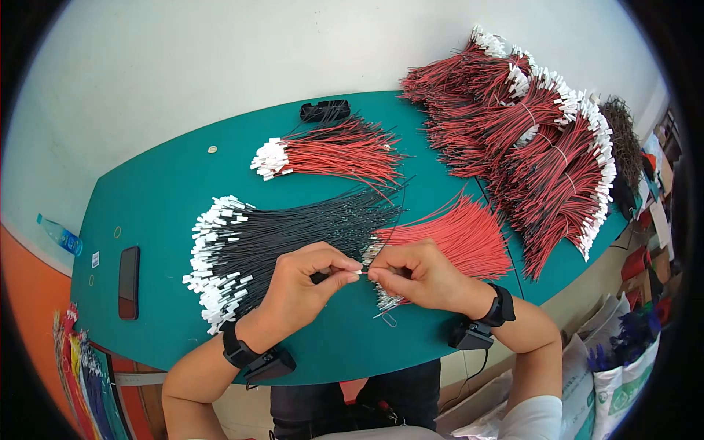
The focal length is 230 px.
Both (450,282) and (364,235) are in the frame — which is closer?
(450,282)

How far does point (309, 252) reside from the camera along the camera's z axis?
225 mm

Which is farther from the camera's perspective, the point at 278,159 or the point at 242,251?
the point at 278,159

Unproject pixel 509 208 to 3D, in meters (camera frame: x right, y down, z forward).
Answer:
(0.309, -0.010, 0.339)

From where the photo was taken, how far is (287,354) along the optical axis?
231 millimetres

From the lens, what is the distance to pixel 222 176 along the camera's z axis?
1.310 ft

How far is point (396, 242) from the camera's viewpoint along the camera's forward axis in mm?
322

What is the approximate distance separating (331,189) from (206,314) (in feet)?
0.94

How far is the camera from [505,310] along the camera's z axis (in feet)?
0.64

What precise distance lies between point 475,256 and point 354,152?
0.27 metres

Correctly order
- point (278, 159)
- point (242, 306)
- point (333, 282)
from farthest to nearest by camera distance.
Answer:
point (278, 159) → point (242, 306) → point (333, 282)

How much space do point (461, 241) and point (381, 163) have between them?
194 mm

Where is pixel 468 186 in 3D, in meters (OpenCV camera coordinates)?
(0.235, -0.052, 0.376)

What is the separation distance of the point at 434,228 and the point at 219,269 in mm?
332

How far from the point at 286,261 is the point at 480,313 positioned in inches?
8.90

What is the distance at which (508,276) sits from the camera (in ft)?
0.95

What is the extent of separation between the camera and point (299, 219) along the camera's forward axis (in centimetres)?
33.6

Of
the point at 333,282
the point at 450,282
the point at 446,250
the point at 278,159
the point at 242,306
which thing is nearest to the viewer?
the point at 450,282

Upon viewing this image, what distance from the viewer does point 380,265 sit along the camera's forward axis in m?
0.24

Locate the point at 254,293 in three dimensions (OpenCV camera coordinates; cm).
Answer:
(-12.2, 10.9, 27.7)

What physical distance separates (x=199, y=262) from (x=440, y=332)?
373mm

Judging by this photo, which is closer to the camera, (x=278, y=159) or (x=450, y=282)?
(x=450, y=282)

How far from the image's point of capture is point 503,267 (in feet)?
0.97
